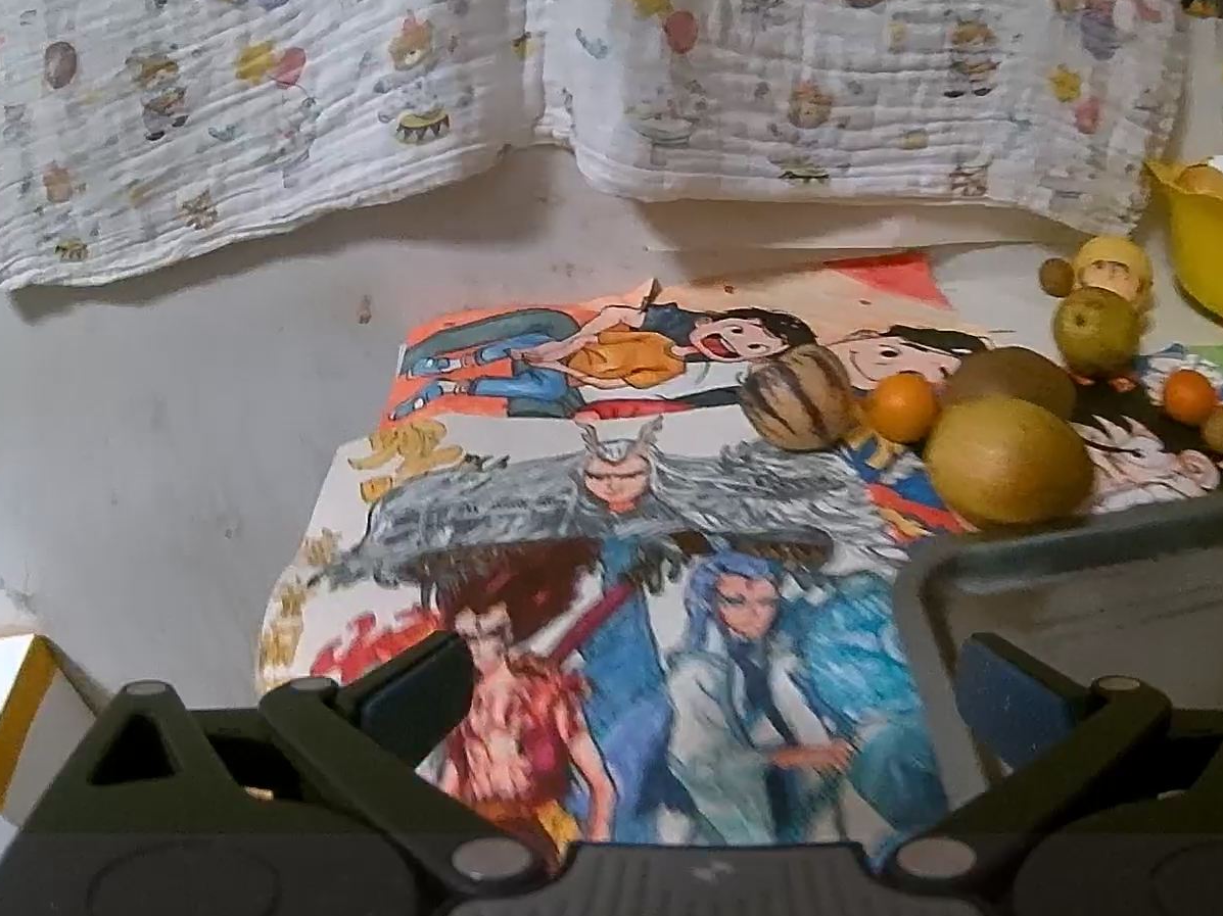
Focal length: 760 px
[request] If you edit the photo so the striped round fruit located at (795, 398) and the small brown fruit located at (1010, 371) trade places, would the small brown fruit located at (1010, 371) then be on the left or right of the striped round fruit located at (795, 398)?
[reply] left
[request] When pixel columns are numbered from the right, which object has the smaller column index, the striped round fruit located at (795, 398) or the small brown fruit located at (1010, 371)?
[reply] the small brown fruit
